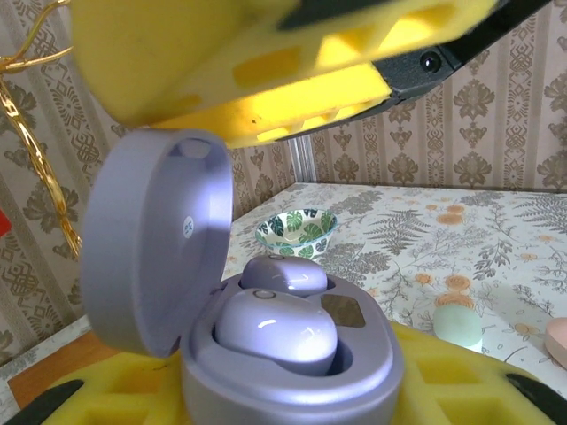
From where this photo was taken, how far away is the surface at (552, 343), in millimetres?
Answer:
290
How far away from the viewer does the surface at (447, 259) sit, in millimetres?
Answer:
458
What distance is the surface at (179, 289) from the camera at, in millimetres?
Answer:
79
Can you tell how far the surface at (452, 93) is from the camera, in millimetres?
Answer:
651
